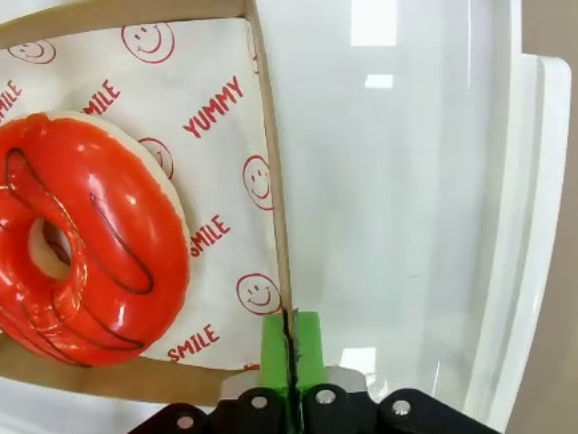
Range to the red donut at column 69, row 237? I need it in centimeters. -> It's roughly 13.9 cm from the lens.
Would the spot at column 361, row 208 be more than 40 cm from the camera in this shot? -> no
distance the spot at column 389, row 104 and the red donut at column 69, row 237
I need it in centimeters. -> About 10.7 cm apart.
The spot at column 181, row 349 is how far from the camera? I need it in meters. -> Close to 0.174 m.
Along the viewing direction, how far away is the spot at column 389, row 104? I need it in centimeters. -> That's 14.4 cm.
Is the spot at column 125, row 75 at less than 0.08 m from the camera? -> no
